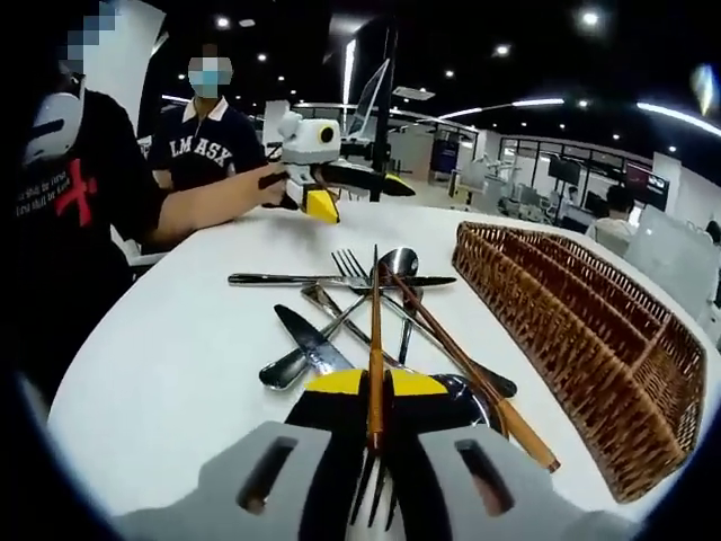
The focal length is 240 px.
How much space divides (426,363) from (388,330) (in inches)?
1.55

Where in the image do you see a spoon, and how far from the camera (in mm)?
(397, 264), 239 mm

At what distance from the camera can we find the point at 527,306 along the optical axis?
15.6cm

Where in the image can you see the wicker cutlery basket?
(580, 338)

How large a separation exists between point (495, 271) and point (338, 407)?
0.18 meters

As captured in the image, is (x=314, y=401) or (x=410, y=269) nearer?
(x=314, y=401)

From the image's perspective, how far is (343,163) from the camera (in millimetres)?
318

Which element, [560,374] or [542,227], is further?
[542,227]

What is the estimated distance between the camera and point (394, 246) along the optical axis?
12.62 inches

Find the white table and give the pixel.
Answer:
(169, 349)

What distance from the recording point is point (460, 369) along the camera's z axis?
0.14 meters

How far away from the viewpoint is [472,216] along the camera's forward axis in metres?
0.55

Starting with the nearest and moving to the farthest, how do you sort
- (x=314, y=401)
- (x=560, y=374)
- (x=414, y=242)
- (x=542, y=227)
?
(x=314, y=401) < (x=560, y=374) < (x=414, y=242) < (x=542, y=227)

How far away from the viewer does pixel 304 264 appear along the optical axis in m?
0.25

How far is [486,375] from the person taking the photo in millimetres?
130

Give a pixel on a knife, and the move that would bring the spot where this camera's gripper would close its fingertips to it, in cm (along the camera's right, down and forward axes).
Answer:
(312, 343), offset (-5.0, -0.3, 1.6)

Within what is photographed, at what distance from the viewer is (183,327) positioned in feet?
0.45

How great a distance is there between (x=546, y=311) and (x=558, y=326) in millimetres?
15

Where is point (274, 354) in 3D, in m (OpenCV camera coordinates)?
(-0.064, 0.061, 0.137)

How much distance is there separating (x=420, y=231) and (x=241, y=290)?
292mm

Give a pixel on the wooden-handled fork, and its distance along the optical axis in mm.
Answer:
(375, 338), 138 mm

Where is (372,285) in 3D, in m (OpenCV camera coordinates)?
(0.000, 0.021, 0.213)

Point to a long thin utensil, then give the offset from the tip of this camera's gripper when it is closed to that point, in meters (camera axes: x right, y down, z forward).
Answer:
[338, 281], offset (-0.043, -0.038, 0.089)
